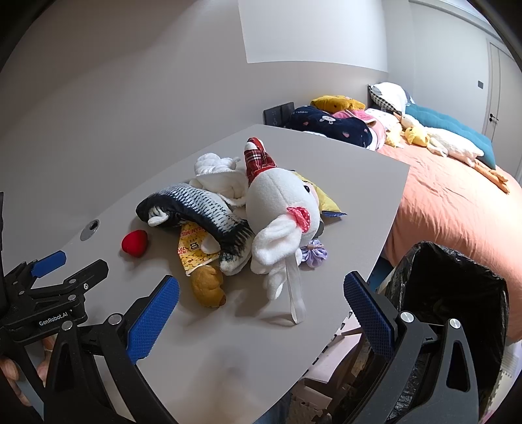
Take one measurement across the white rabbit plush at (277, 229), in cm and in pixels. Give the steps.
Real span ≈ 6.2 cm
Opposite edges: (253, 232), (319, 226)
Span in pixels = √((319 − 253)² + (232 − 226)²) = 66 px
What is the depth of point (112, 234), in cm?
31.0
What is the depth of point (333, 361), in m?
0.68
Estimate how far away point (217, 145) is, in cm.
53.0
